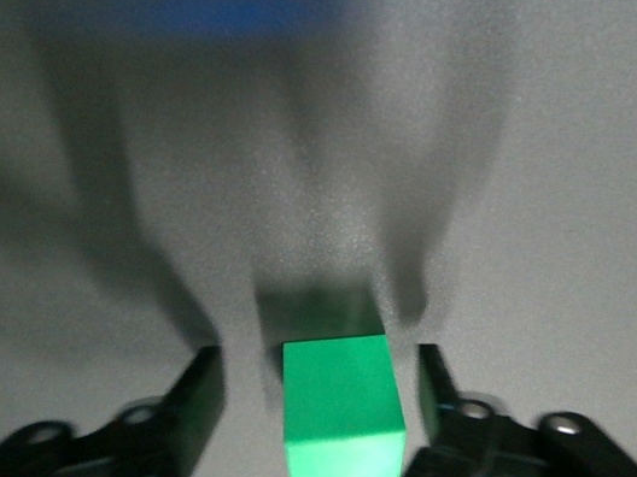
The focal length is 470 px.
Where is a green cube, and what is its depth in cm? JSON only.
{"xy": [343, 418], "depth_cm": 13.2}
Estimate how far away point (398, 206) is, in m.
0.12
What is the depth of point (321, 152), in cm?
11.1
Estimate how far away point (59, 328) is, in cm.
13.5
